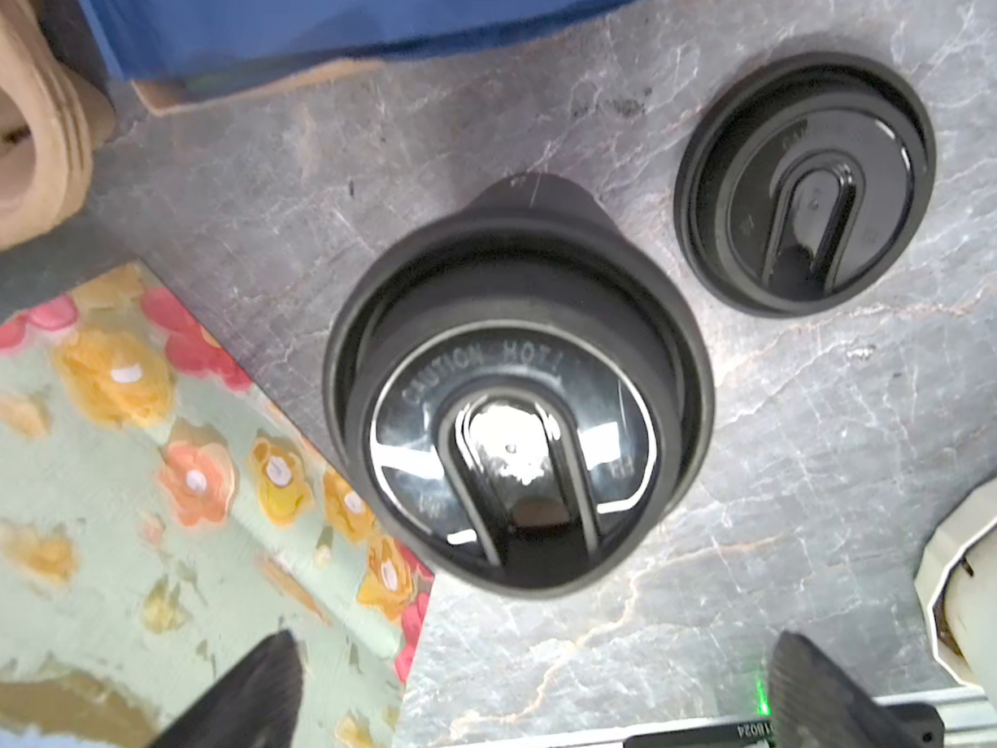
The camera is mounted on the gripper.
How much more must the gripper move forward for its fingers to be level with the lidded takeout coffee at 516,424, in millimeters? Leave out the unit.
32
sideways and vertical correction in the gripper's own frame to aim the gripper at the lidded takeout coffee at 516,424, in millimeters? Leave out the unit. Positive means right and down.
(-2, -25)
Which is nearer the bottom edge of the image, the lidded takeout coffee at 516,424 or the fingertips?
the fingertips
